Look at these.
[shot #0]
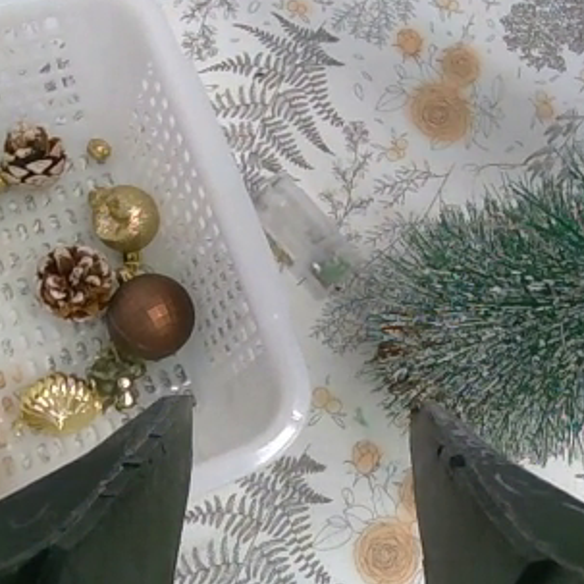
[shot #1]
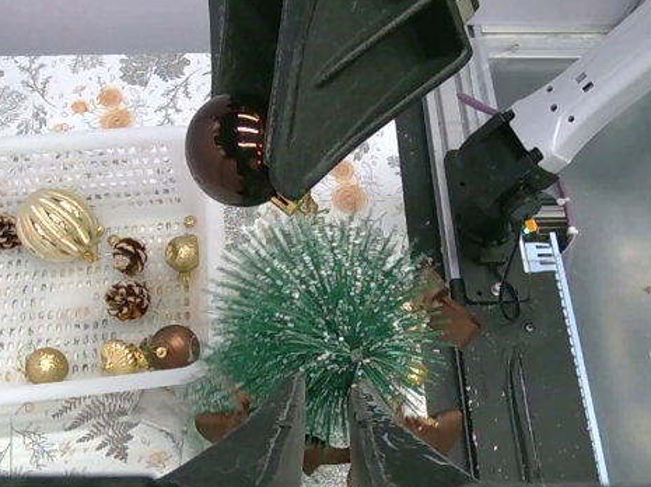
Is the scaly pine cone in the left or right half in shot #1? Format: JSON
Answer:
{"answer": "left"}
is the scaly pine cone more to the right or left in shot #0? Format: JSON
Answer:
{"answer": "left"}
